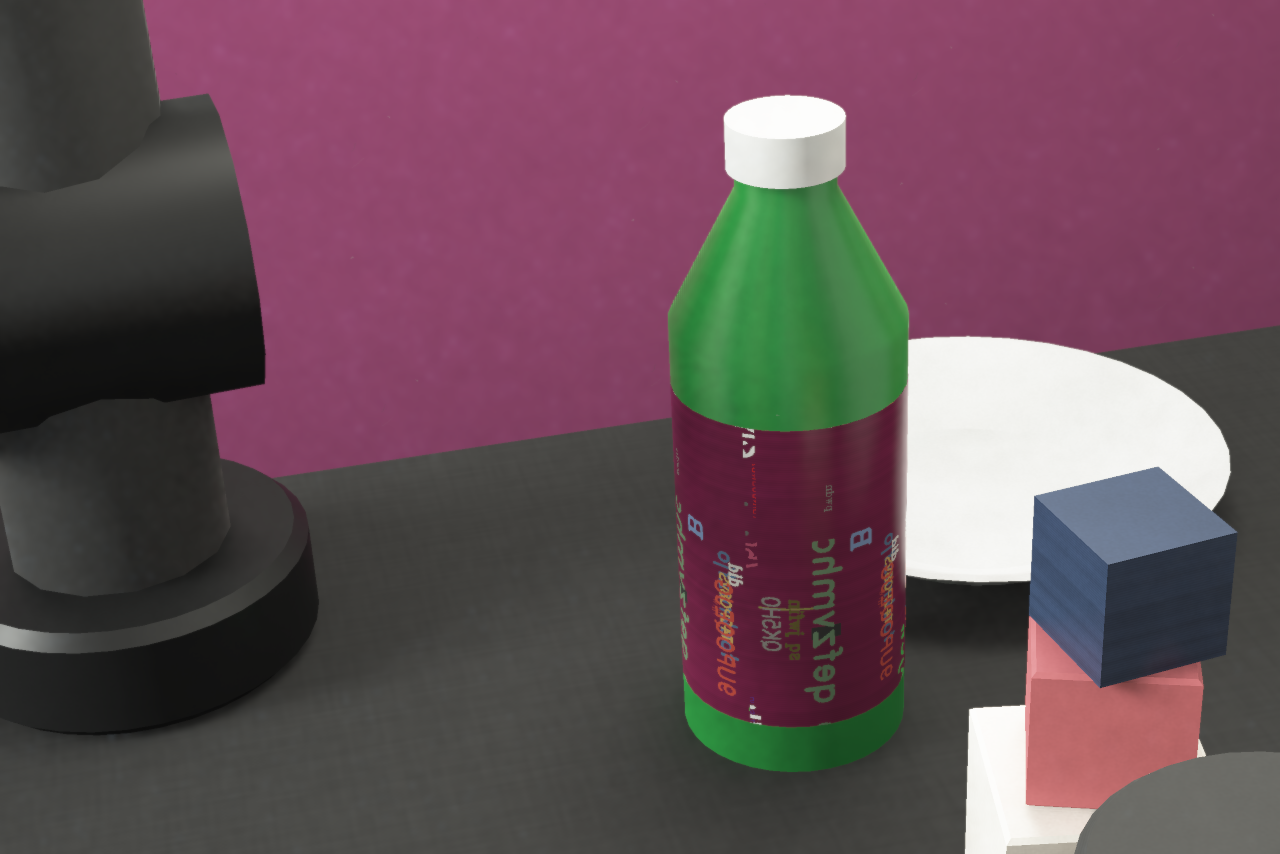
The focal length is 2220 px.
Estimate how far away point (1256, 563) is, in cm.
68.9
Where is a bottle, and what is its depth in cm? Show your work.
Position in the image: (790, 457)
Opposite edges: (788, 96), (788, 771)
Size in the image = 771 − 96 = 675 px
Physical size ≈ 18.3 cm
Depth = focal length × physical size / size in the image = 2220 × 18.3 / 675 = 60.2 cm
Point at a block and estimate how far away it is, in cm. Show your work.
Position in the image: (1131, 575)
Opposite edges: (1030, 600), (1235, 552)
Size in the image = √((1235 − 1030)² + (600 − 552)²) = 211 px
Physical size ≈ 4.3 cm
Depth = focal length × physical size / size in the image = 2220 × 4.3 / 211 = 45.2 cm
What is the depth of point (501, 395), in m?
1.009
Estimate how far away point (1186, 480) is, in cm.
70.4
